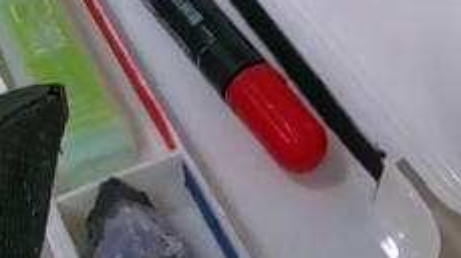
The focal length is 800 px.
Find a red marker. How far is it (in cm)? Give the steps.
Position in the image: (246, 79)
Edges: (191, 57), (231, 24)
Apparent span = sqrt((231 - 191)^2 + (57 - 24)^2) = 52 px
Physical span ≈ 1.6 cm
Distance = focal length * physical span / apparent span = 800 * 1.6 / 52 = 24.6 cm
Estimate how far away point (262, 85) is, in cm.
23.0
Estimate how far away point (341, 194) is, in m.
0.22
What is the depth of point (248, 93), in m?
0.23
